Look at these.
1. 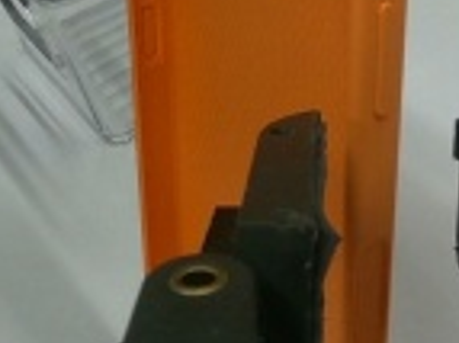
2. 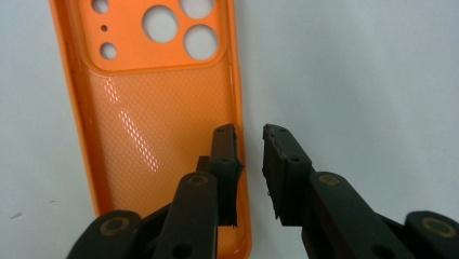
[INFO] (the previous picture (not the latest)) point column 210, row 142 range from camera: 16.6 cm.
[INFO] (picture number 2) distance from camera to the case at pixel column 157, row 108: 11.6 cm.
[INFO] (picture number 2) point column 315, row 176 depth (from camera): 7.4 cm.
